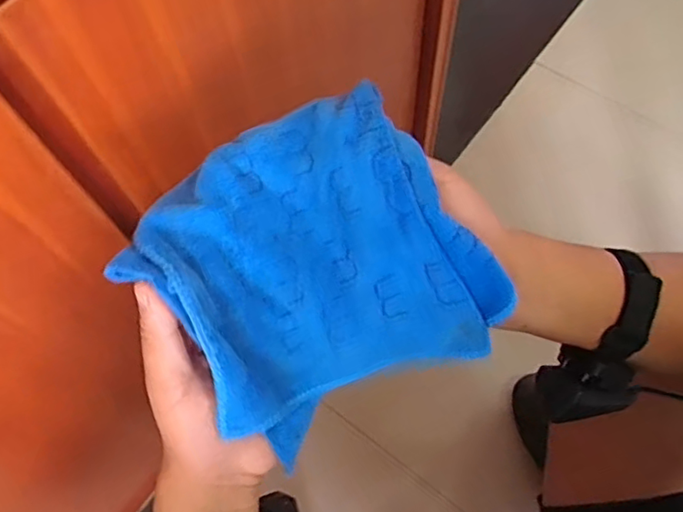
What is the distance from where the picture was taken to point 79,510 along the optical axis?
67.8cm

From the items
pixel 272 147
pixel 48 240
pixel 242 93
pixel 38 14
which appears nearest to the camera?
pixel 38 14

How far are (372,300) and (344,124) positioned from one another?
100 millimetres

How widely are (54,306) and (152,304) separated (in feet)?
0.548

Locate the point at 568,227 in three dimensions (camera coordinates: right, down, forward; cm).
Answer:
(47.3, -5.8, 121.3)

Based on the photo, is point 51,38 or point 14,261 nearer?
point 51,38

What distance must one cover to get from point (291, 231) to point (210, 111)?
154 millimetres

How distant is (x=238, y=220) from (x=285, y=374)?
9.5 cm

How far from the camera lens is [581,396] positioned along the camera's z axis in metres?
0.361

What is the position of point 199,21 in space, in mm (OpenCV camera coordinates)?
(-92, -153, 380)

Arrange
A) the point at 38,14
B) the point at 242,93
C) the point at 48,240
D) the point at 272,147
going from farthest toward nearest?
the point at 242,93 → the point at 48,240 → the point at 272,147 → the point at 38,14

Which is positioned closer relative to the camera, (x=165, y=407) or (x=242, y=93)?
(x=165, y=407)

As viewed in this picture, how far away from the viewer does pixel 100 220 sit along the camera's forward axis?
0.409 m

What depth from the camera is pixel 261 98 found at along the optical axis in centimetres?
48.9

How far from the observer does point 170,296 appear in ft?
0.968

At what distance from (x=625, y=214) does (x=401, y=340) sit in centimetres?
97.5

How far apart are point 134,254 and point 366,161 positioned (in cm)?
13.2

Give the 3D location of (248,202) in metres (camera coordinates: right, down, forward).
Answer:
(-0.053, -0.031, 0.336)

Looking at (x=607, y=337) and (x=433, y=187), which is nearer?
(x=433, y=187)

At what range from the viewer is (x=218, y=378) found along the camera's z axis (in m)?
0.300

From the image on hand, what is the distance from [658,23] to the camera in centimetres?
111.9

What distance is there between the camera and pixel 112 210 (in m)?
0.428

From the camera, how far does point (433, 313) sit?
32.7 cm
